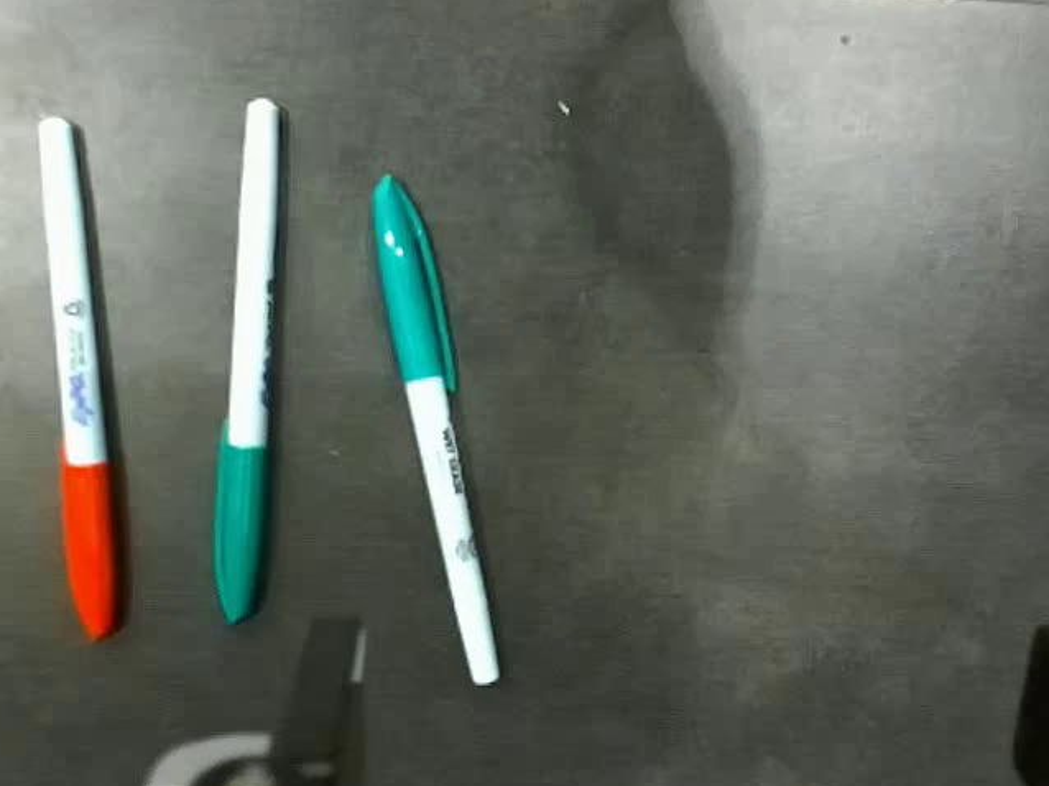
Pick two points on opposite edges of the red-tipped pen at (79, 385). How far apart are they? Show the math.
True size: about 14.2 cm
Edge pixels: (62, 119), (95, 636)
Size in pixels = sqrt((95 - 62)^2 + (636 - 119)^2) = 518 px
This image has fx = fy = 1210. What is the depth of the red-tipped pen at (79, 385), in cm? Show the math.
Depth = focal length * true size / size in pixels = 1210 * 14.2 / 518 = 33.2 cm
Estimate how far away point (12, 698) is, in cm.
36.0
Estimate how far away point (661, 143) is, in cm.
32.1
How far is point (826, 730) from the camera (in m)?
0.36
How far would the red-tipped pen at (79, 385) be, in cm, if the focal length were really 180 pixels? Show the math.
Depth = focal length * true size / size in pixels = 180 * 14.2 / 518 = 4.9 cm
